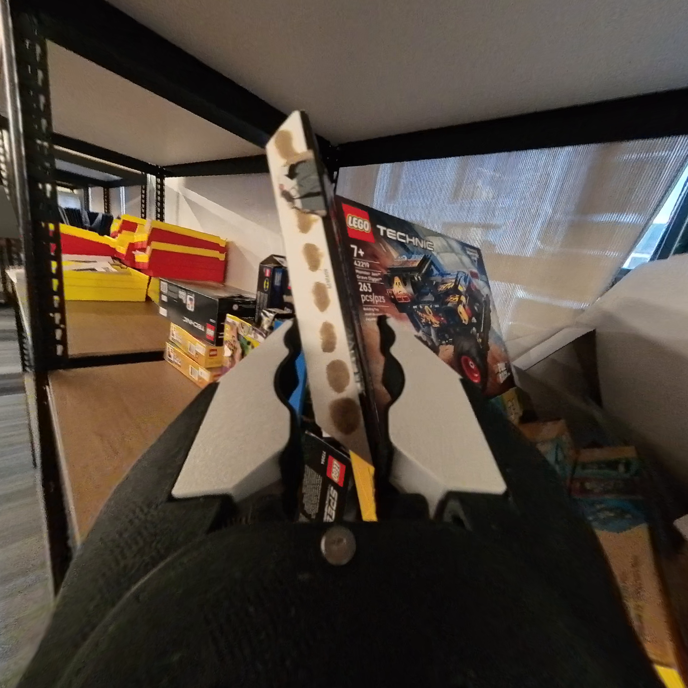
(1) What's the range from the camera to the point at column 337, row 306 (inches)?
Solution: 4.7 inches.
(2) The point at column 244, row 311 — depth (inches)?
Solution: 22.5 inches.
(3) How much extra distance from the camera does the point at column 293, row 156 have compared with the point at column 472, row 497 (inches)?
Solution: 2.7 inches.
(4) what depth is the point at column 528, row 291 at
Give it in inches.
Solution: 21.2 inches.
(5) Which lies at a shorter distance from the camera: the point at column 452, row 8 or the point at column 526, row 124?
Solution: The point at column 452, row 8.
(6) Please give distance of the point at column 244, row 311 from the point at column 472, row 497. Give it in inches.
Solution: 22.3 inches.
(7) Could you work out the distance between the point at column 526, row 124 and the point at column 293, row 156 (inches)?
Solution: 23.2 inches.
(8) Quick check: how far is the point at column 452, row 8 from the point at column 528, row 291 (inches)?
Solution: 16.4 inches.
